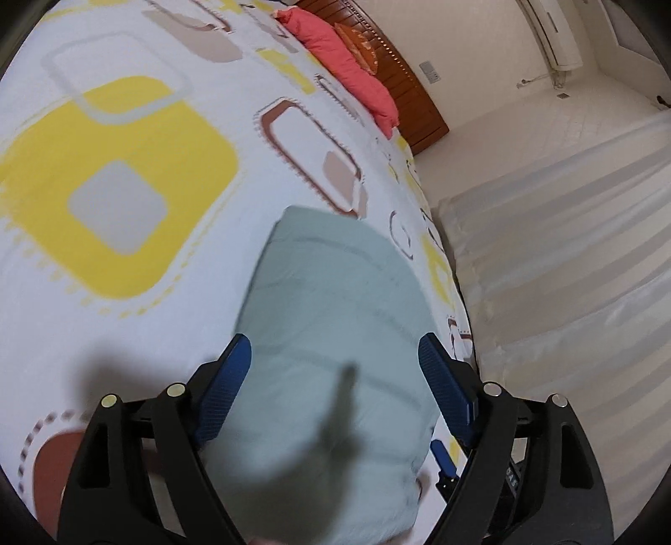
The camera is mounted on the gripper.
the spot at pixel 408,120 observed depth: 1.54 m.
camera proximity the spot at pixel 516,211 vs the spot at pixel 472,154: The spot at pixel 516,211.
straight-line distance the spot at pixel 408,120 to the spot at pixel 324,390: 1.86 m.
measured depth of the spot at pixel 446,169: 1.38 m.
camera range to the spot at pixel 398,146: 1.41 m.
